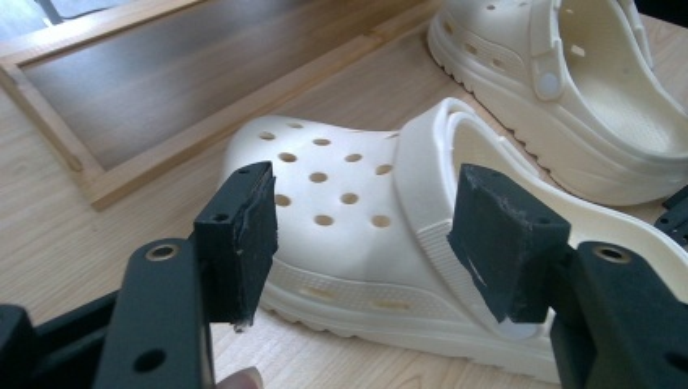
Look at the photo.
Is pixel x=119, y=91 more in the foreground than pixel x=54, y=260?
Answer: Nope
Is pixel x=68, y=38 more in the foreground than pixel x=146, y=141?
Answer: Nope
Is pixel x=331, y=138 more in the foreground than pixel x=93, y=26?
Answer: Yep
How much distance lies between pixel x=146, y=141 and pixel x=119, y=91, point to point?
Answer: 0.075 m
